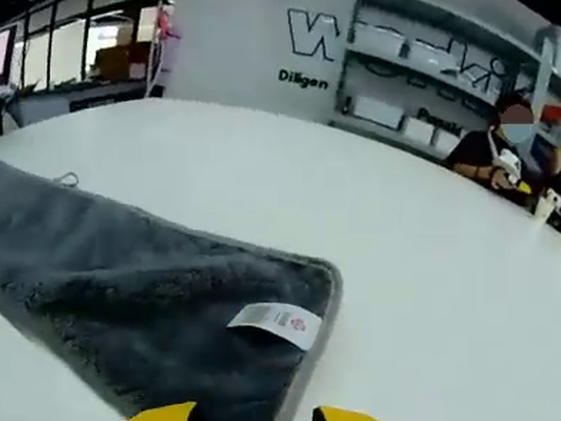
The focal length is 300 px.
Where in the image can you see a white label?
(277,323)

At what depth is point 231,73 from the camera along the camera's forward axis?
268.4 centimetres

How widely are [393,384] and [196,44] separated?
3.08 m

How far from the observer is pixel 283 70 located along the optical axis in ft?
8.64

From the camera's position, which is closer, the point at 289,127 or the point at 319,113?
the point at 289,127

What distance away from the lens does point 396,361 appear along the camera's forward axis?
18.7 centimetres

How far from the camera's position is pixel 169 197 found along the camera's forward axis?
344mm

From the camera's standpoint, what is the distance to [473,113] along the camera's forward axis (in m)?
2.27

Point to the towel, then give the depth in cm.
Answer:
[126,293], 16.2 cm

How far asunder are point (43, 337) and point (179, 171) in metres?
0.32

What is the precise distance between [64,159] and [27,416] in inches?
18.36

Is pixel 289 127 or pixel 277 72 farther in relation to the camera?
pixel 277 72

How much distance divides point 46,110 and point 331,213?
267.8cm

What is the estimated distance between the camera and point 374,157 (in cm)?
79.3

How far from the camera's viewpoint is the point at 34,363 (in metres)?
0.12

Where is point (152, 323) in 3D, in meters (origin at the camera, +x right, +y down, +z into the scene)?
(-0.075, 0.065, 0.157)

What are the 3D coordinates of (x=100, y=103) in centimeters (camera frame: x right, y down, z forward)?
(-151.1, -102.4, 220.1)

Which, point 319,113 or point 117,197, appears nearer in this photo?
point 117,197

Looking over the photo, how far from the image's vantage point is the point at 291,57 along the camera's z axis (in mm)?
2571
